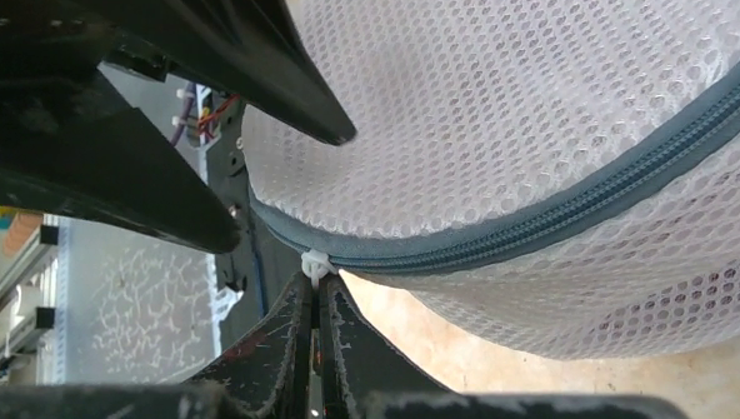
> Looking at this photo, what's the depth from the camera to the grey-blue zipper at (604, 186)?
It's about 4 inches away.
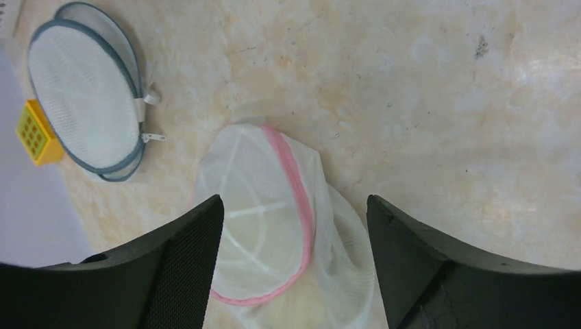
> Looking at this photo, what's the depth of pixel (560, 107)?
It's about 6 inches away.
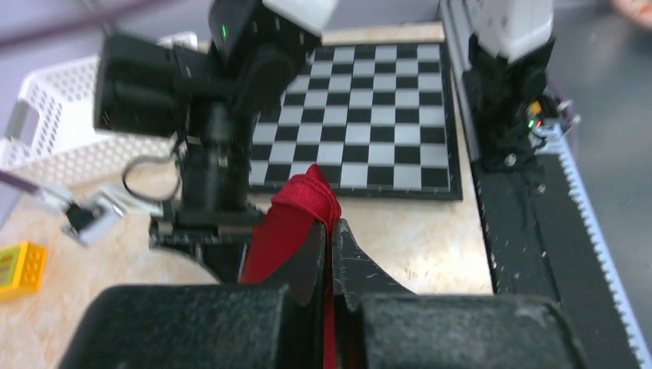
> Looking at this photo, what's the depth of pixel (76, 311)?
It's about 17 inches away.
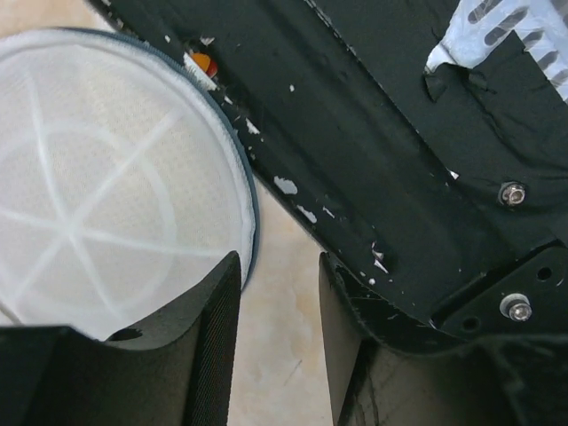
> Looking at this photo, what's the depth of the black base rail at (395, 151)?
It's about 7 inches away.
